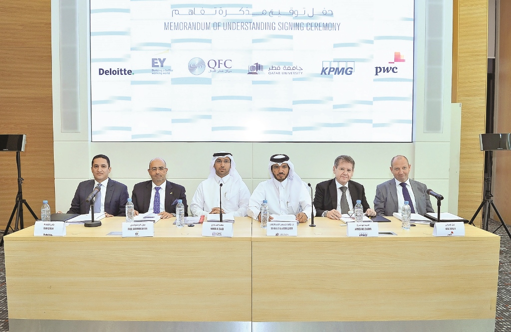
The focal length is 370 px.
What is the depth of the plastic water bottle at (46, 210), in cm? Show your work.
Endpoints: (45, 200), (46, 221)
True size ≈ 15.5 cm
Size in the image = √((46 − 45)² + (221 − 200)²) = 21 px
Distance = focal length × true size / size in the image = 370 × 15.5 / 21 = 273.1 cm
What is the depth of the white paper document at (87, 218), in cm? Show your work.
Endpoints: (65, 222), (104, 213)
True size ≈ 31.8 cm
Size in the image = √((104 − 65)² + (222 − 213)²) = 40 px
Distance = focal length × true size / size in the image = 370 × 31.8 / 40 = 294.1 cm
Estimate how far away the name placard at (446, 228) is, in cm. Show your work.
Endpoints: (433, 229), (464, 228)
True size ≈ 20.0 cm
Size in the image = √((464 − 433)² + (229 − 228)²) = 31 px
Distance = focal length × true size / size in the image = 370 × 20.0 / 31 = 238.7 cm
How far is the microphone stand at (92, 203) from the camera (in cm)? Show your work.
Endpoints: (96, 186), (96, 226)
True size ≈ 29.4 cm
Size in the image = 226 − 186 = 40 px
Distance = focal length × true size / size in the image = 370 × 29.4 / 40 = 271.9 cm
